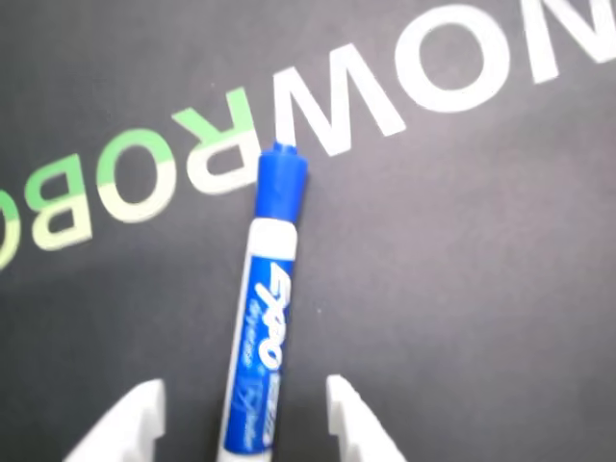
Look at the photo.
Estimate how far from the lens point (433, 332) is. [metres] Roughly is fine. 0.11 m
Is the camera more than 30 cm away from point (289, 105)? No
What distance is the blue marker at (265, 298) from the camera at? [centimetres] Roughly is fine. 11 cm
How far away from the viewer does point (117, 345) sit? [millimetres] 138 mm
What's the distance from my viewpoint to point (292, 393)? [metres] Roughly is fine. 0.12 m
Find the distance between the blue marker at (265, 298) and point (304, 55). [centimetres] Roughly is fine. 9 cm
